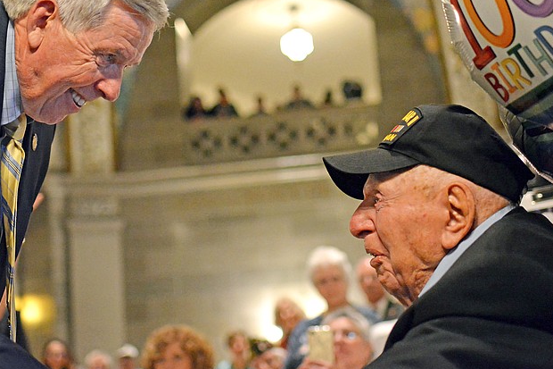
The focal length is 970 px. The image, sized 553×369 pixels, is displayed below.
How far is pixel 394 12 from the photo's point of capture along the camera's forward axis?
14.8 m

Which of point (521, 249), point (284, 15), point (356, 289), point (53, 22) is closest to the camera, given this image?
point (521, 249)

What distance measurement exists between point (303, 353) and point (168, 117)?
10.4 meters

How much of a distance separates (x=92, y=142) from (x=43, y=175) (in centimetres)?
1193

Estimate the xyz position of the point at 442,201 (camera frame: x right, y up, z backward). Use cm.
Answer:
(37, -4, -216)

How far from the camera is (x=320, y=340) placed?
13.6ft

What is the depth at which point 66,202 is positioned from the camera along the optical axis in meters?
14.2

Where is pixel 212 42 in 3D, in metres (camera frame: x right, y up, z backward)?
(-1.26, 2.80, -19.16)

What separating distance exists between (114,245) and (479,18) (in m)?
12.6

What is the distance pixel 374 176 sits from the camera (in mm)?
2278

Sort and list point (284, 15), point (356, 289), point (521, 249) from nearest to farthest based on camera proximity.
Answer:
point (521, 249)
point (356, 289)
point (284, 15)

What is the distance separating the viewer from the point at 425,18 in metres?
14.6

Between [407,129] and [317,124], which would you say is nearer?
[407,129]

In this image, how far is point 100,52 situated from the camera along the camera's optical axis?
2.41 m

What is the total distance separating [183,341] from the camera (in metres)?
5.40

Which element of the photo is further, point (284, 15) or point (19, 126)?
point (284, 15)

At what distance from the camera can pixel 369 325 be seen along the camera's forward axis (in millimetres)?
5375

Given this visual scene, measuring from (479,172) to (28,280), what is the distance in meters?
12.4

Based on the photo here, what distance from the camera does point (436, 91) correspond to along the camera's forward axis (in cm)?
1457

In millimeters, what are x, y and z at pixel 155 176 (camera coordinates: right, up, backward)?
(-1838, 122, -14787)

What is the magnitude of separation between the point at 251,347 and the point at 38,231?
6377mm

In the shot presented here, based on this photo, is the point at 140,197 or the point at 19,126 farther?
the point at 140,197

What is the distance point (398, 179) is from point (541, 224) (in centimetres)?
33
